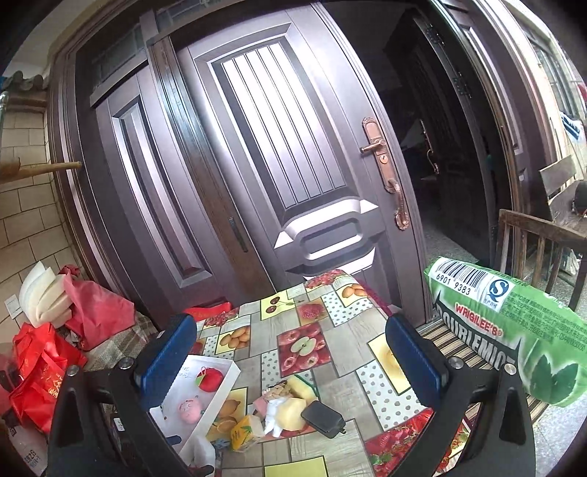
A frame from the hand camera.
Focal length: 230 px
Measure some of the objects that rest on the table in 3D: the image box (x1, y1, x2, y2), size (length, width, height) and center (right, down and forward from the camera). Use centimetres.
white plush toy: [265, 397, 288, 438], [7.0, 3.0, 5.8], [-2.6, 31.9, 30.5] cm

